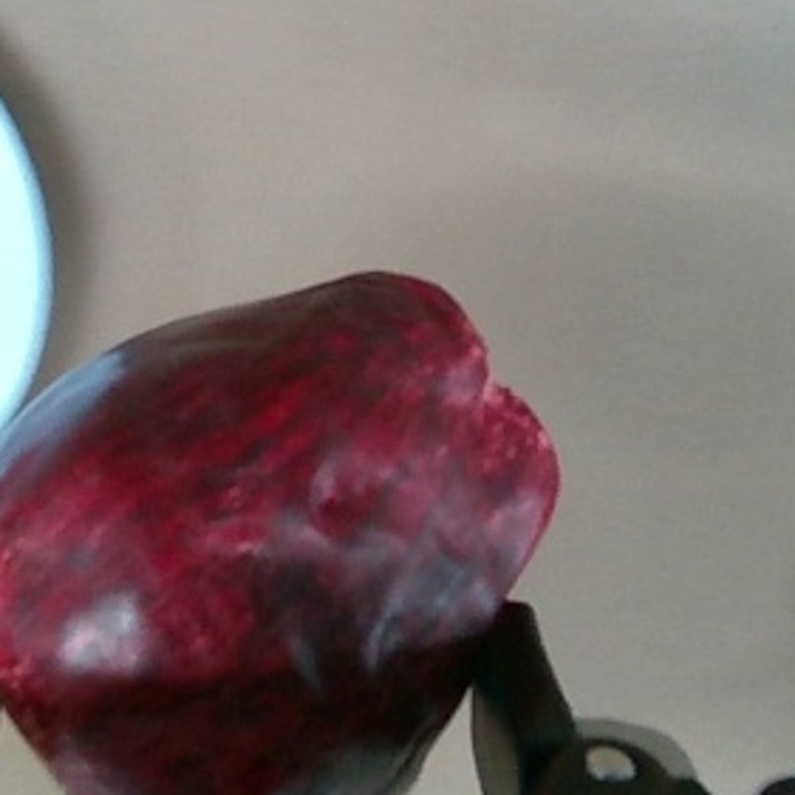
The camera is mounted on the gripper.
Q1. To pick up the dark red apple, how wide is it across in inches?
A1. My estimate is 3.1 inches.

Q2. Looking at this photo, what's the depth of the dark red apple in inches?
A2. Around 4.9 inches.

